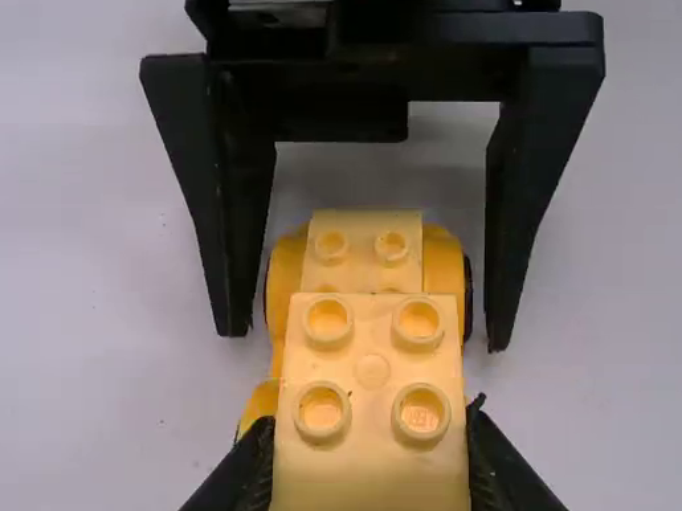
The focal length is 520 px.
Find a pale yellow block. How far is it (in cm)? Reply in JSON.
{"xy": [371, 471], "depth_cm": 8.1}
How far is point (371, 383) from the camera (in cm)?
8.8
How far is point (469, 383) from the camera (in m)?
0.160
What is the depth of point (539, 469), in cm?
14.5
